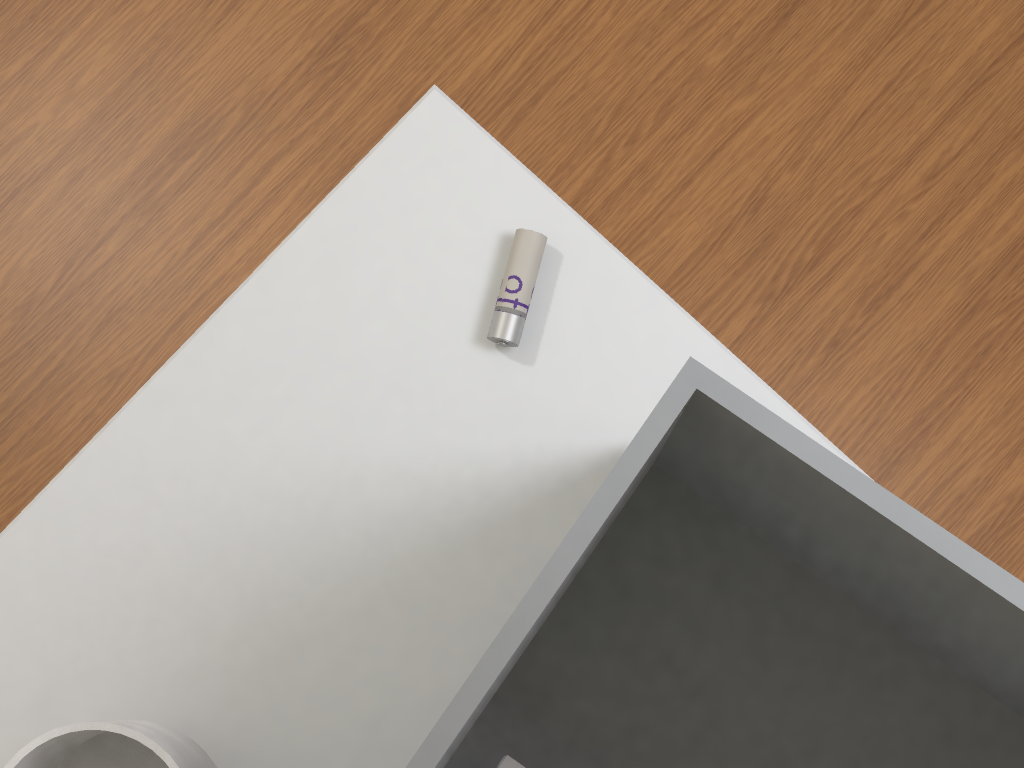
<question>Is the surface at (855, 747) out past 2000 mm from the camera?
A. Yes
B. No</question>
<answer>B</answer>
<question>Estimate the camera's range to the surface at (270, 763).
A. 4137 mm
B. 1912 mm
C. 883 mm</question>
<answer>C</answer>
<question>Figure out the depth difference between the surface at (58, 319) and the closer surface at (611, 755)
A. 673 mm
B. 463 mm</question>
<answer>A</answer>
<question>How much distance separates the camera from the battery at (517, 288)?
A. 543 mm
B. 900 mm</question>
<answer>B</answer>
<question>is the surface at (683, 735) closer than 1300 mm to the camera
A. No
B. Yes</question>
<answer>B</answer>
<question>What's the distance from my viewpoint to the surface at (732, 519)?
A. 1329 mm
B. 1971 mm
C. 896 mm
D. 2925 mm</question>
<answer>C</answer>
<question>For this image, determine the depth of the surface at (1020, 613).
A. 138 mm
B. 681 mm
C. 400 mm
D. 234 mm</question>
<answer>B</answer>
<question>Report the point-to-point distance between the battery at (517, 288) and the surface at (270, 763).
A. 503 mm
B. 228 mm
C. 339 mm
D. 746 mm</question>
<answer>B</answer>
